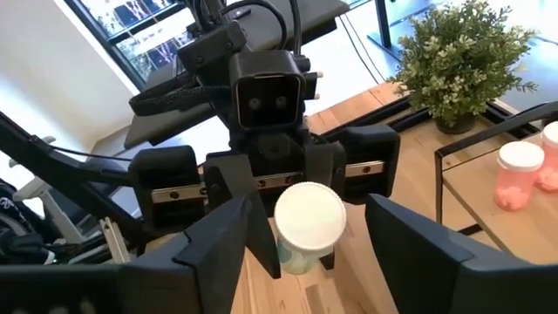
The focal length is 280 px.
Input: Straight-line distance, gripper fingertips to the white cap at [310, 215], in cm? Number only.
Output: 0.4
